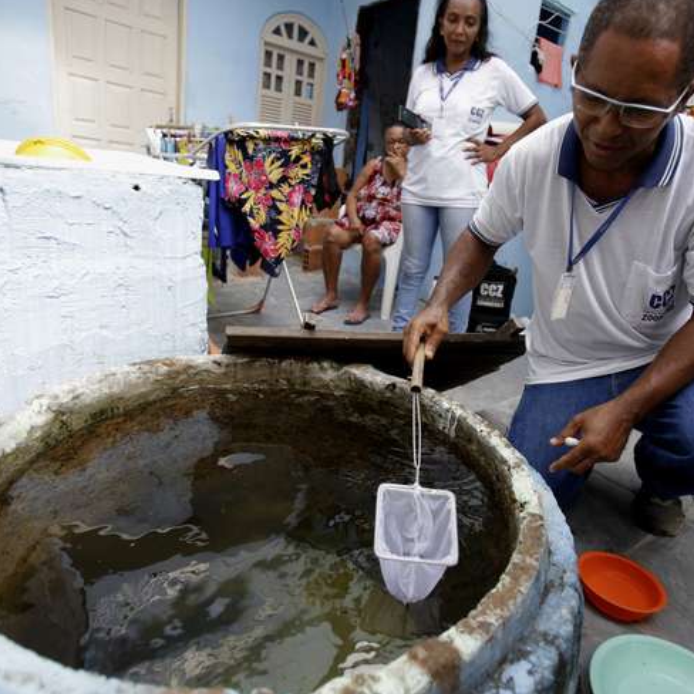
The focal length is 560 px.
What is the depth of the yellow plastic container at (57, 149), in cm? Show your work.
Edges: (15, 150), (90, 156)
Real span ≈ 26.1 cm
Span in the image = √((90 - 15)² + (156 - 150)²) = 75 px
Distance = focal length · real span / span in the image = 560 · 26.1 / 75 = 194.9 cm
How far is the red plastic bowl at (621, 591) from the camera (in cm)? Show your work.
Edges: (577, 560), (666, 604)
Real span ≈ 31.2 cm
Span in the image = √((666 - 577)² + (604 - 560)²) = 99 px
Distance = focal length · real span / span in the image = 560 · 31.2 / 99 = 176.5 cm
